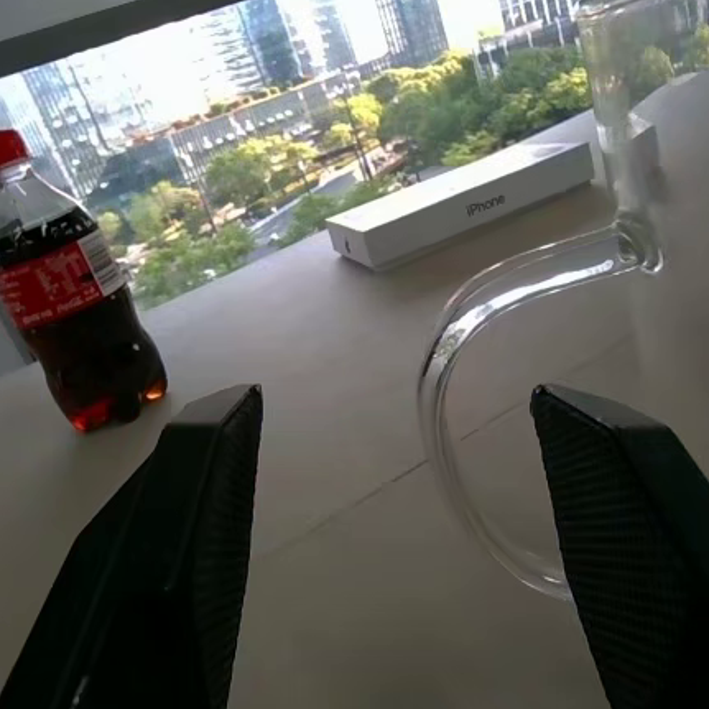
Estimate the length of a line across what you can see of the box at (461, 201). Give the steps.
Physical span ≈ 20.8 cm
Endpoints: (338, 251), (589, 151)
Span in the image = √((589 - 338)² + (251 - 151)²) = 270 px
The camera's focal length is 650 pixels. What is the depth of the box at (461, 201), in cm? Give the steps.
Distance = focal length × physical span / span in the image = 650 × 20.8 / 270 = 50.1 cm
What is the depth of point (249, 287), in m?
0.584
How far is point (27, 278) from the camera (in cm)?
33.2
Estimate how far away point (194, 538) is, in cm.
6.3
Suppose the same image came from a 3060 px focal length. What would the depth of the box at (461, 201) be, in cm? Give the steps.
Distance = focal length × physical span / span in the image = 3060 × 20.8 / 270 = 235.7 cm
